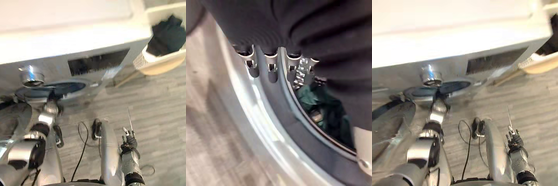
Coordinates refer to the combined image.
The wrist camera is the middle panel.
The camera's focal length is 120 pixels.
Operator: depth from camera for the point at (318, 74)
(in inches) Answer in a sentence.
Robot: Relative to the camera, the point at (318, 74) sits at a depth of 3.2 inches.
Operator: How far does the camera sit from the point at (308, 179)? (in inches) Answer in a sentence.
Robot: Looking through the camera, the point at (308, 179) is about 7.0 inches away.
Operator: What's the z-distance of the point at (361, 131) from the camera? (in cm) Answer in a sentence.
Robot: The distance from the camera to the point at (361, 131) is 7.7 centimetres.
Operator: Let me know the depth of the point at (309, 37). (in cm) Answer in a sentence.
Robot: The point at (309, 37) is at a depth of 6.5 centimetres.
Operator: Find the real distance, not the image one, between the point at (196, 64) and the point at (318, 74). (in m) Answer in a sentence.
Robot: The direct distance between the point at (196, 64) and the point at (318, 74) works out to 0.503 metres.
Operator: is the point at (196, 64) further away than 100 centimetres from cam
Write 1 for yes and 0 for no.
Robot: 0
